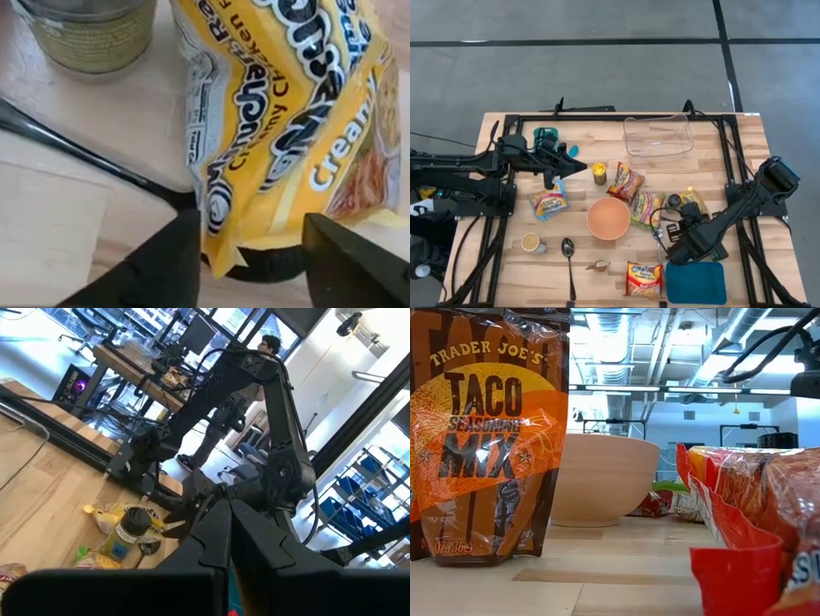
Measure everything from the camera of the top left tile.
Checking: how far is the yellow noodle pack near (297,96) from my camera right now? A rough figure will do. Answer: around 11 cm
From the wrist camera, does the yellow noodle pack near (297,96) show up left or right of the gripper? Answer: right
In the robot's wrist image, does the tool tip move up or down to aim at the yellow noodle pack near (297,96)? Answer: up
